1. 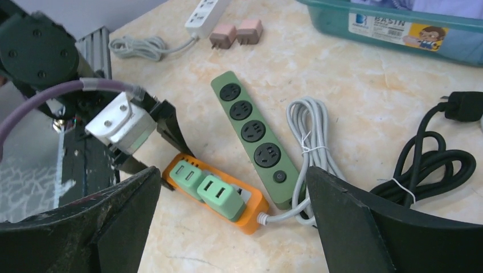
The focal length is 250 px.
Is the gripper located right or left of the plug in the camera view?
left
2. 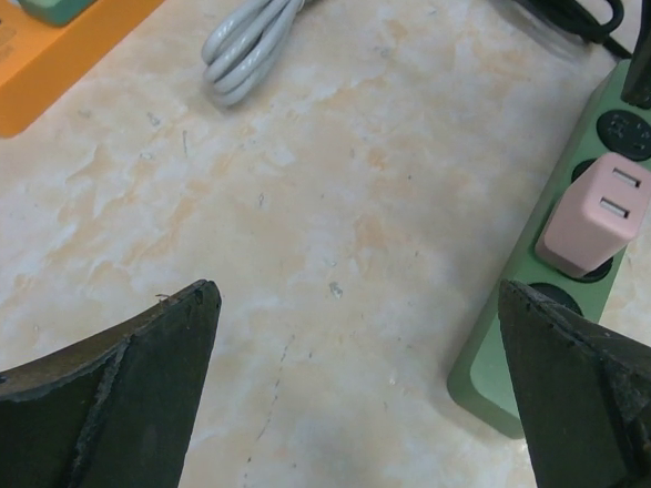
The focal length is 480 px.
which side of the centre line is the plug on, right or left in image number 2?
right
